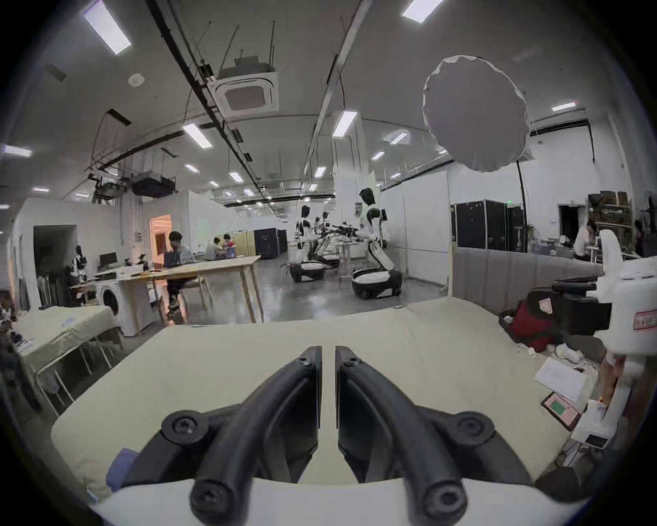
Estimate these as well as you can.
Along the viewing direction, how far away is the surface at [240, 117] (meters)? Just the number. 4.64
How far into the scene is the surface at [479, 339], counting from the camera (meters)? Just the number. 0.63
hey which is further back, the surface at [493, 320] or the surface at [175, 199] surface at [175, 199]
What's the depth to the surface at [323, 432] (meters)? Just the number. 0.37
